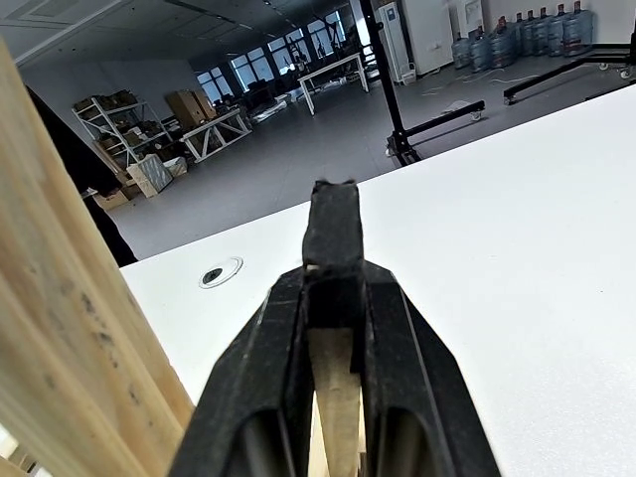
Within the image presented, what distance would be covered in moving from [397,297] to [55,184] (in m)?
0.090

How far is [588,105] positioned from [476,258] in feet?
0.943

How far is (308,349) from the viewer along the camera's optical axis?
7.1 cm

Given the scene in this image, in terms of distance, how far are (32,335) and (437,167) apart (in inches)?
14.94

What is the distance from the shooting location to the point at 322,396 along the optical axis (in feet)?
0.269

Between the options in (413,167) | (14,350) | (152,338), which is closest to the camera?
(14,350)

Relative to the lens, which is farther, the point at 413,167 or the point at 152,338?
the point at 413,167

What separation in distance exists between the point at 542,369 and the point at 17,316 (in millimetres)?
211

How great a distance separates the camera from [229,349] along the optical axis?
0.066 meters

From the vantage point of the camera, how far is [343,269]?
2.56 inches

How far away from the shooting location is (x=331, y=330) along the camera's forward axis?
69 millimetres

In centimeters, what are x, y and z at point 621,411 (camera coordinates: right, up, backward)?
(13.3, -7.2, -13.4)

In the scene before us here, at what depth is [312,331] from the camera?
6.9 centimetres

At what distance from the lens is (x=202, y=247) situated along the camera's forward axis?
0.434 metres

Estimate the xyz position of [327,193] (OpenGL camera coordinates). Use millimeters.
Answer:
(-1, 17, -85)

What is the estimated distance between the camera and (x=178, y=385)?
101 mm

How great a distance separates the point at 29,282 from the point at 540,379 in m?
0.209

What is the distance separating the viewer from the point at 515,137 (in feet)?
1.173

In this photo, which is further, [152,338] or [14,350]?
[152,338]

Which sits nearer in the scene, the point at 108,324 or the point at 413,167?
the point at 108,324

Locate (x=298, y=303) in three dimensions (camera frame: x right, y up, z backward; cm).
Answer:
(-0.7, -1.2, -7.2)

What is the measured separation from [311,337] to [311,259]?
0.018 meters

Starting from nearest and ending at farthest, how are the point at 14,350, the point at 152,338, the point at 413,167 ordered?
the point at 14,350 < the point at 152,338 < the point at 413,167
